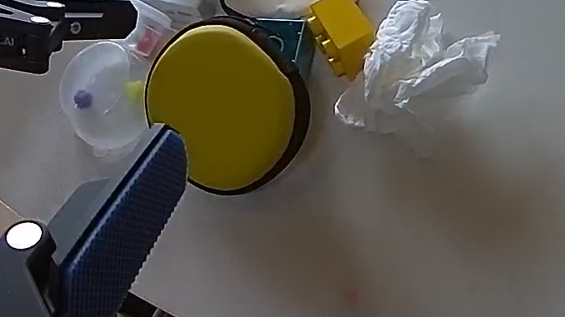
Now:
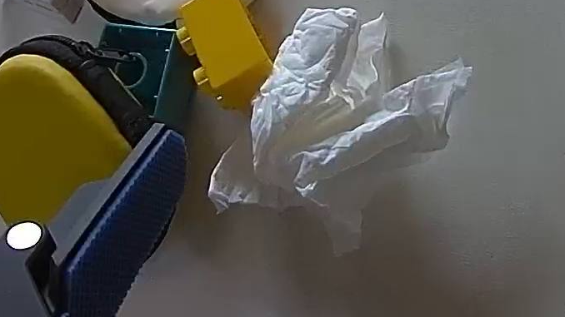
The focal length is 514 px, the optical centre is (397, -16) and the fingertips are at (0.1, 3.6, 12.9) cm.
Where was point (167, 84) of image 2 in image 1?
[300, 53]
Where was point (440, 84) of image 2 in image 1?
[480, 44]
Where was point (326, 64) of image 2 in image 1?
[412, 30]
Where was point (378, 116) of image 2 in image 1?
[445, 59]
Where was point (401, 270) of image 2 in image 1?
[459, 171]
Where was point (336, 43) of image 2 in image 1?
[417, 18]
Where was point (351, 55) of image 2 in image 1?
[425, 29]
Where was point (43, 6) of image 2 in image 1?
[187, 13]
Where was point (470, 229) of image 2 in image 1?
[504, 141]
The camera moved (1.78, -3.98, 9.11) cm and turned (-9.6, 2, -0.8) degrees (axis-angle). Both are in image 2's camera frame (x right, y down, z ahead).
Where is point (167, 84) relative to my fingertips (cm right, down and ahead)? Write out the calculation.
In image 1: (300, 53)
Lens distortion: large, but it has little effect on this depth
Without the rotation = (300, 53) rotated by (9.6, -2, 0.8) degrees = (282, -35)
Parallax in y = -35 - 84 = -119 px
Pixels from centre = -35 - (-16) = -19 px
Depth = (focal length * move down - pixels from centre * move ahead) / parallax = (514 * (-3.98) - (-19) * 9.11) / (-119) = (-2045.72 - (-173.09)) / (-119) = -1872.63 / (-119) = 15.7 cm
Right of the camera ≈ -7.7 cm
Down from the camera ≈ 3.4 cm
Offset = (right, down, depth) - fingertips = (-7.7, 3.4, 15.7) - (0.1, 3.6, 12.9) = (-7.8, -0.2, 2.8) cm
Between the fingers? no
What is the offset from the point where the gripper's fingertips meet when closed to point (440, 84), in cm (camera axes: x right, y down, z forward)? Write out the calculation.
In image 1: (480, 44)
Lens distortion: small
Without the rotation = (480, 44) rotated by (9.6, -2, 0.8) degrees = (461, -41)
Parallax in y = -41 - 84 = -125 px
Pixels from centre = -41 - (-16) = -25 px
Depth = (focal length * move down - pixels from centre * move ahead) / parallax = (514 * (-3.98) - (-25) * 9.11) / (-125) = (-2045.72 - (-227.75)) / (-125) = -1817.97 / (-125) = 14.5 cm
Right of the camera = (x - centre x) * depth / focal length = (440 - 397) * 14.5 / 514 = 1.2 cm
Down from the camera = (y - centre y) * depth / focal length = (84 - (-16)) * 14.5 / 514 = 2.8 cm
Offset = (right, down, depth) - fingertips = (1.2, 2.8, 14.5) - (0.1, 3.6, 12.9) = (1.1, -0.8, 1.6) cm
Between the fingers? no
